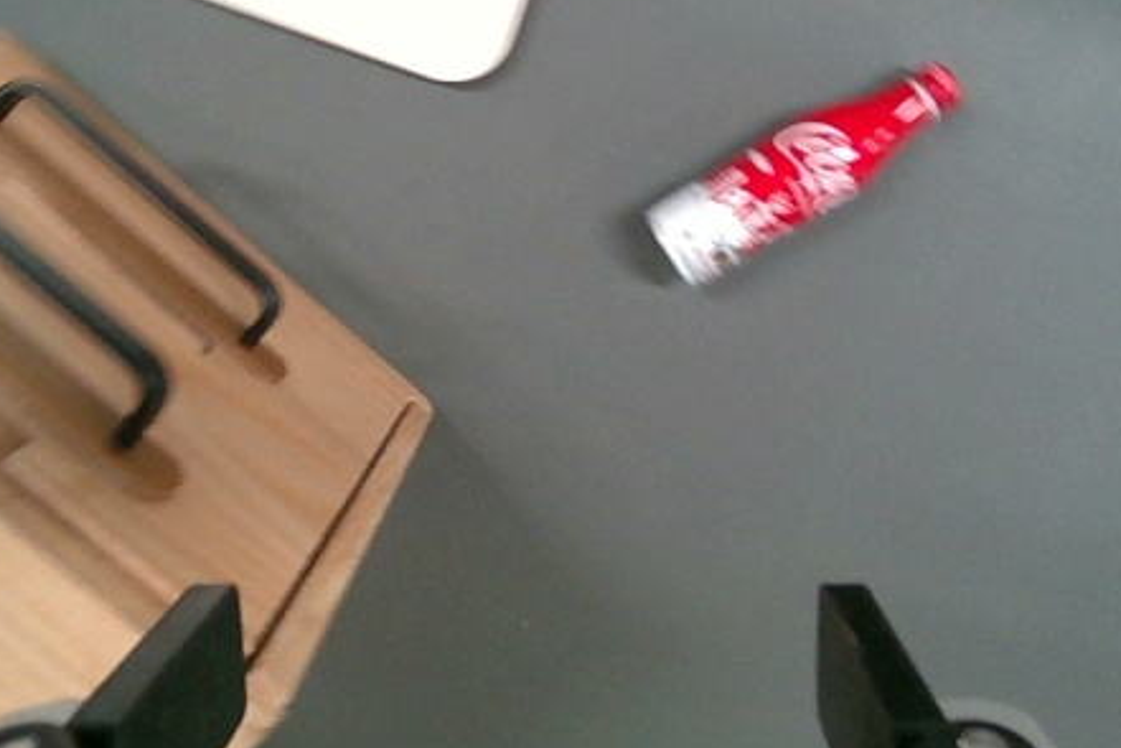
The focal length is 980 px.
| longest side of the red bottle at (814, 164) | 18.9 cm. |
| the red bottle at (814, 164) range from camera | 54.6 cm. |
| the red bottle at (814, 164) breadth | 5.3 cm. |
